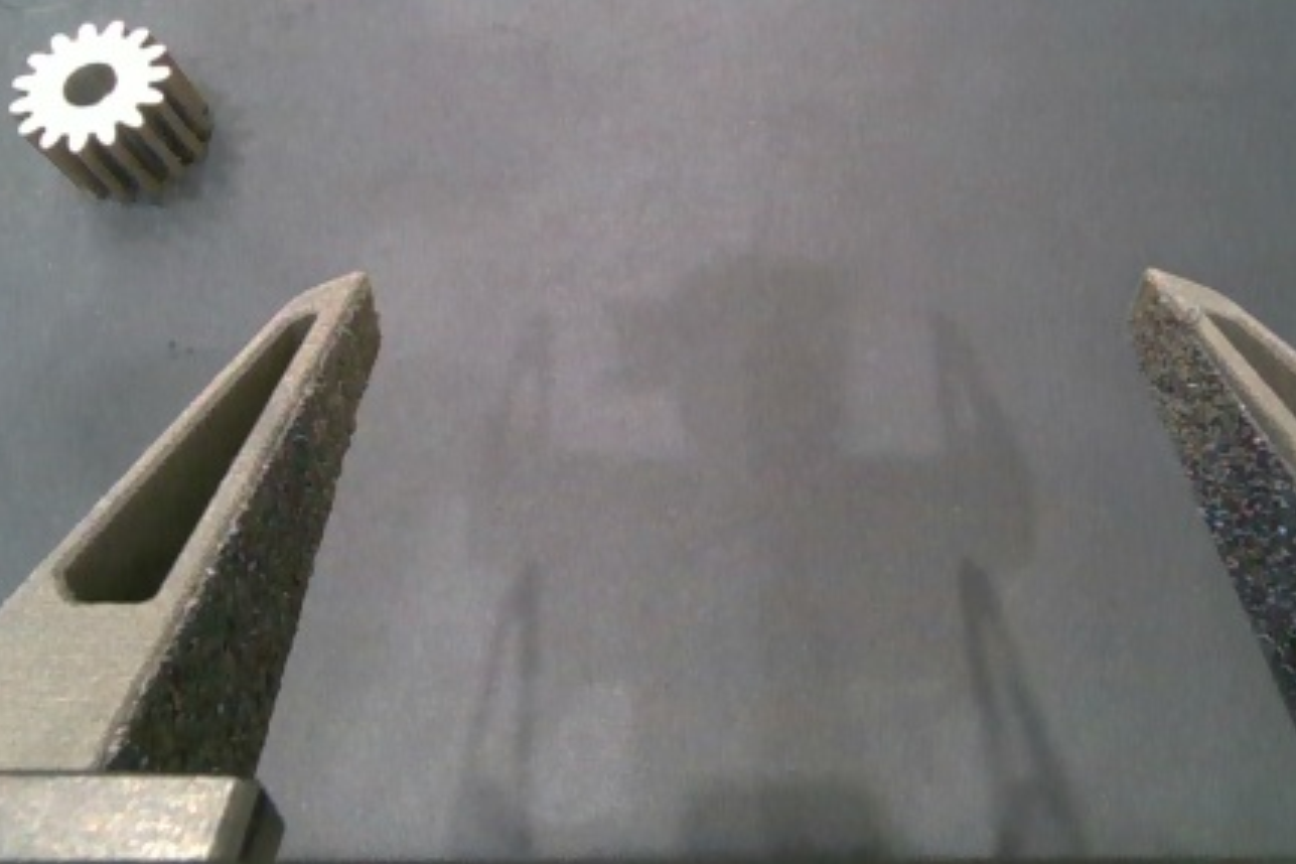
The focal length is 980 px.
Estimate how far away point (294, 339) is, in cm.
11.0
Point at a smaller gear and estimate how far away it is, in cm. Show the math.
Position in the image: (110, 104)
Opposite edges: (51, 48), (177, 174)
Span in the image = √((177 - 51)² + (174 - 48)²) = 178 px
Actual span ≈ 4.5 cm
Distance = focal length × actual span / span in the image = 980 × 4.5 / 178 = 24.8 cm
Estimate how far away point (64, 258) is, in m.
0.264
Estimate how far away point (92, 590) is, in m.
0.080
